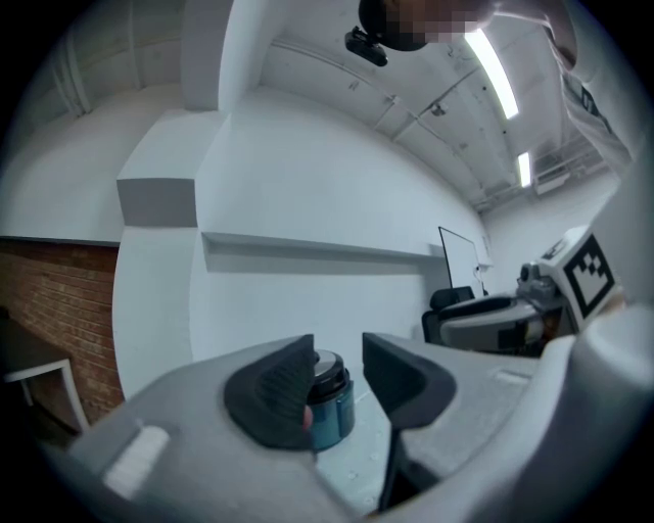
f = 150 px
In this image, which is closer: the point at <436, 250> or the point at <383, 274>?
point at <383, 274>
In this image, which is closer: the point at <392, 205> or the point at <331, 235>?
point at <331, 235>
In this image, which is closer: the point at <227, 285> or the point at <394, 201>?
point at <227, 285>
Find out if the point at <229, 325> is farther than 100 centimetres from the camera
No.
